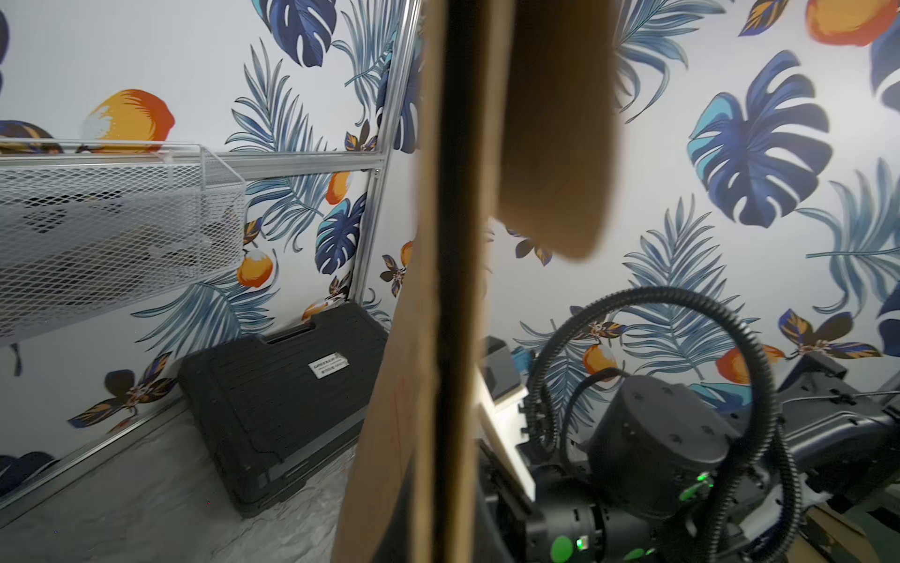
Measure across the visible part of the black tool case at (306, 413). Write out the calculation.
Real size ≈ 25.7 cm
Edges: (272, 335), (328, 461)
Size in pixels = √((328 − 272)² + (461 − 335)²) = 138 px
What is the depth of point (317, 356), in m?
0.625
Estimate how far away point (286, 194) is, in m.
0.615
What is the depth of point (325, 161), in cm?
61.6
